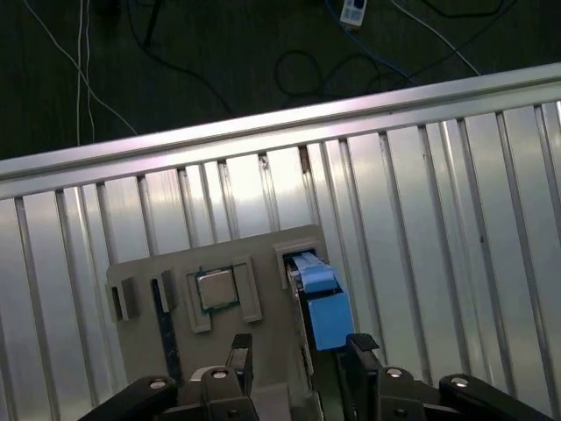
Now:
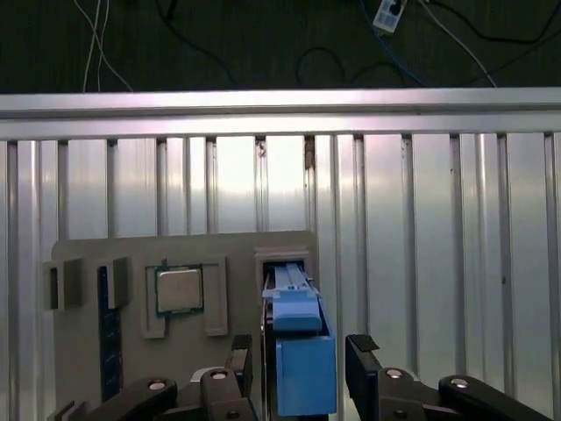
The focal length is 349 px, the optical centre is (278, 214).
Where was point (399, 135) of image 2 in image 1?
[376, 133]
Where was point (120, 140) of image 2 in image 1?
[147, 175]
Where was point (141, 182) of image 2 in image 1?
[170, 206]
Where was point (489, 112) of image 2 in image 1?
[447, 102]
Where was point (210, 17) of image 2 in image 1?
[186, 38]
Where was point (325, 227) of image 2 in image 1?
[327, 219]
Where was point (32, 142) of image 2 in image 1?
[75, 188]
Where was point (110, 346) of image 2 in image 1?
[169, 343]
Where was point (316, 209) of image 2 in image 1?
[317, 205]
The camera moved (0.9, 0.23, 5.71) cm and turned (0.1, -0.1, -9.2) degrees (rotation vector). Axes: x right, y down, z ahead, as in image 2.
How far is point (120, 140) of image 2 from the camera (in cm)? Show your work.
Same point in image 1: (147, 175)
Lens distortion: small
Without the rotation = (147, 175) rotated by (-0.1, 0.1, 9.2) degrees = (156, 155)
Disparity in x = 156 - 120 = 36 px
Pixels from centre = 156 - 278 = -122 px
Depth = (focal length * move right - pixels from centre * move ahead) / disparity = (349 * 0.9 - (-122) * 5.71) / 36 = (314.1 - (-696.62)) / 36 = 1010.72 / 36 = 28.1 cm
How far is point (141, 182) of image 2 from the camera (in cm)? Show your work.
Same point in image 1: (170, 206)
Lens distortion: small
Without the rotation = (170, 206) rotated by (-0.1, 0.1, 9.2) degrees = (173, 190)
Disparity in x = 173 - 141 = 32 px
Pixels from centre = 173 - 278 = -105 px
Depth = (focal length * move right - pixels from centre * move ahead) / disparity = (349 * 0.9 - (-105) * 5.71) / 32 = (314.1 - (-599.55)) / 32 = 913.65 / 32 = 28.6 cm
